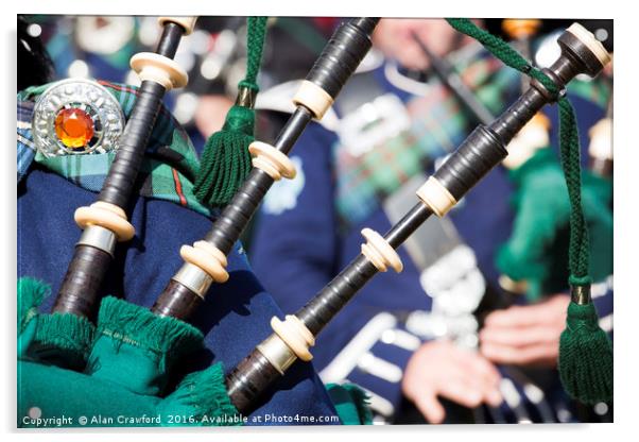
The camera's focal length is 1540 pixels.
The breadth of the orange gemstone seen at [73, 128] is about 0.03 m.
Measured across, the circular silver pin seen at [76, 119] comes to 0.08 m.
The distance from the green cord seen at [564, 143] to the circular silver pin seen at [76, 119] is 0.48 m.
Taking its longest dimension, the turned wooden joint seen at [105, 219] measures about 0.05 m.
Along the camera's viewing axis, the orange gemstone seen at [73, 128] is 1.42 m out.
